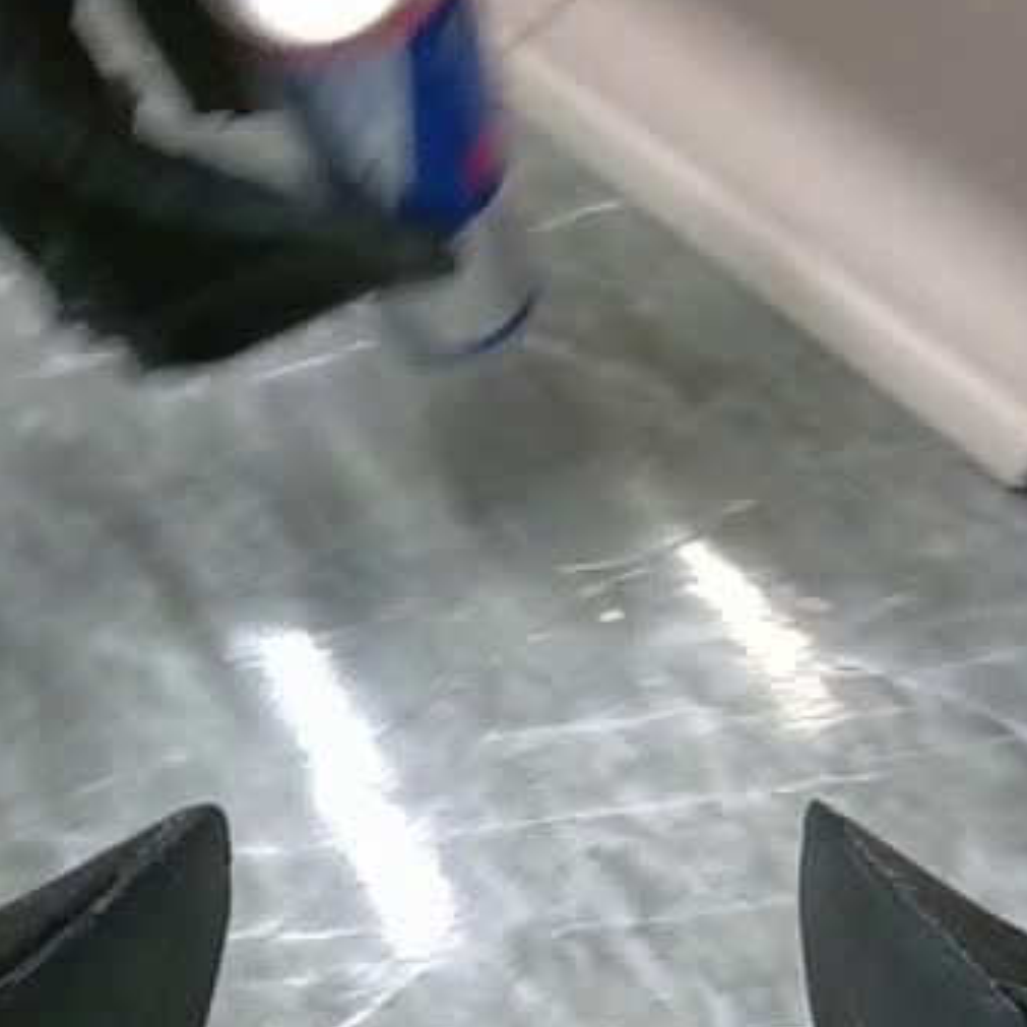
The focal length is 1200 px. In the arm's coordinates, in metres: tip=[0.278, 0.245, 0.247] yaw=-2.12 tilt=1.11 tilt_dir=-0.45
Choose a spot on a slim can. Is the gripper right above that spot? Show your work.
Slim can: at (376, 53)
Where the gripper would land: (693, 913)
Gap right in the picture ≈ -0.042 m
Gap up in the picture ≈ 0.164 m
Picture right, in the arm's axes = (cos(yaw), sin(yaw)) = (cos(-2.12), sin(-2.12)) = (-0.522, -0.853)
Picture up, in the arm's axes = (-sin(yaw), cos(yaw)) = (0.853, -0.522)
Move = gap right × picture right + gap up × picture up = -0.042 × (-0.522, -0.853) + 0.164 × (0.853, -0.522) = (0.162, -0.050) m
Target = tip + move = (0.278, 0.245) + (0.162, -0.050) = (0.440, 0.195) m
Distance to move = √(0.162² + (-0.050)²) = 0.170 m
Lined up (within 0.02 m)? 0.170 ≥ 0.02, so no
